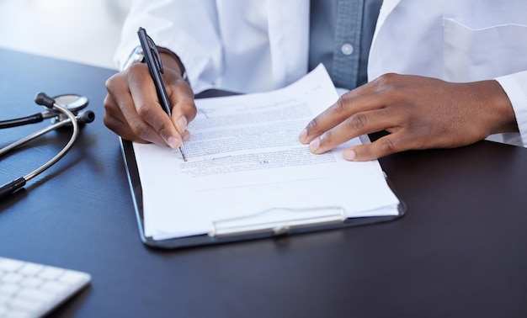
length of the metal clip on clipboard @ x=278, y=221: 11 cm
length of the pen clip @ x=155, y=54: 4 cm
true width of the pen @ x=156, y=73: 1 cm
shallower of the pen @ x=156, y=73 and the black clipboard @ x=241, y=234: the black clipboard
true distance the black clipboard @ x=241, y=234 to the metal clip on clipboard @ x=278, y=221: 3 cm
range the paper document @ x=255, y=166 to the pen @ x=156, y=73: 14 cm
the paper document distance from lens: 73 cm
